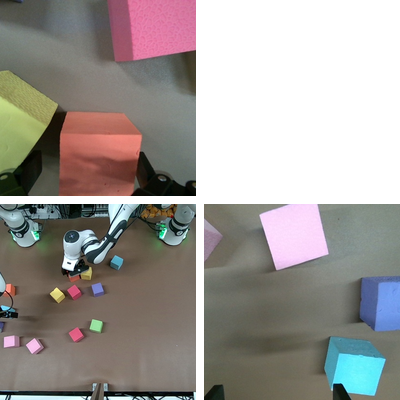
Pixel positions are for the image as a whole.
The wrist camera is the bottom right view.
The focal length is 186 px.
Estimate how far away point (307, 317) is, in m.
0.282
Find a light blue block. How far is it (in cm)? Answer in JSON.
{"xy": [354, 365], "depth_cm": 23.9}
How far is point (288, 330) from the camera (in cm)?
28.9
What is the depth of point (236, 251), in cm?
25.7
